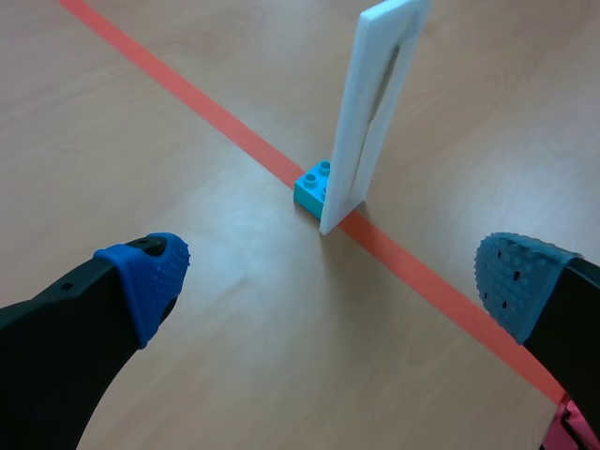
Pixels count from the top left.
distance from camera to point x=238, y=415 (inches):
8
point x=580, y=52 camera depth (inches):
15
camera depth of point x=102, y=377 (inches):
3
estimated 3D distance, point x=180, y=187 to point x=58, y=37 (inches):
8
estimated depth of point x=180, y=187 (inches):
10
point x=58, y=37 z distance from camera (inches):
13
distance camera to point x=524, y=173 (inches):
11
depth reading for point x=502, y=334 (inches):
9
